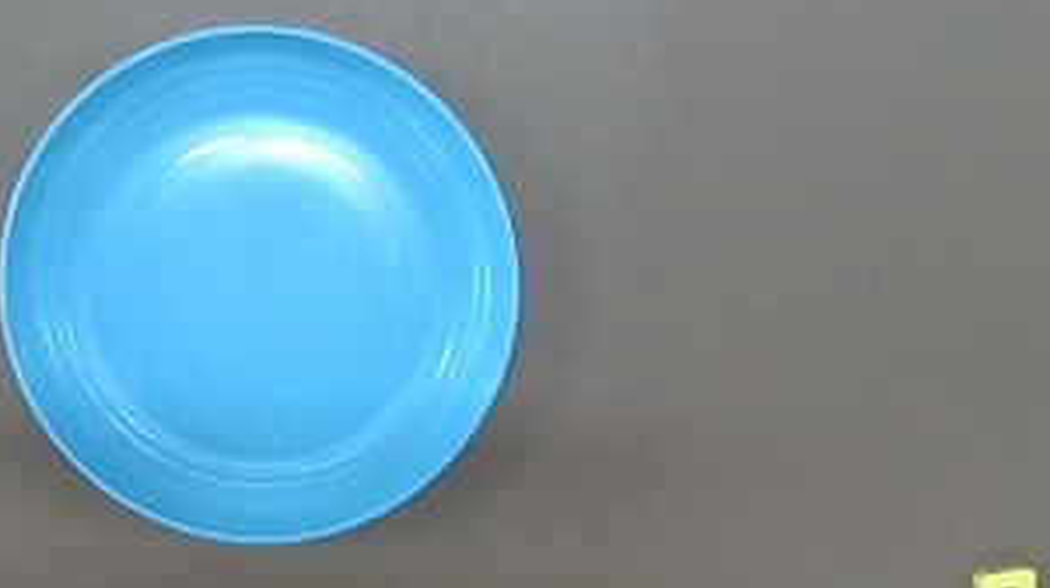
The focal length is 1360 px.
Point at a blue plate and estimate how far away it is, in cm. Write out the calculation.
Location: (253, 232)
Edges: (1, 285), (516, 285)
Apparent size = 516 − 1 = 515 px
Actual size ≈ 19.5 cm
Distance from the camera = focal length × actual size ÷ apparent size = 1360 × 19.5 ÷ 515 = 51.5 cm
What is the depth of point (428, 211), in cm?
52.2
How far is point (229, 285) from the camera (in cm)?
53.1
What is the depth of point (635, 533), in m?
0.56
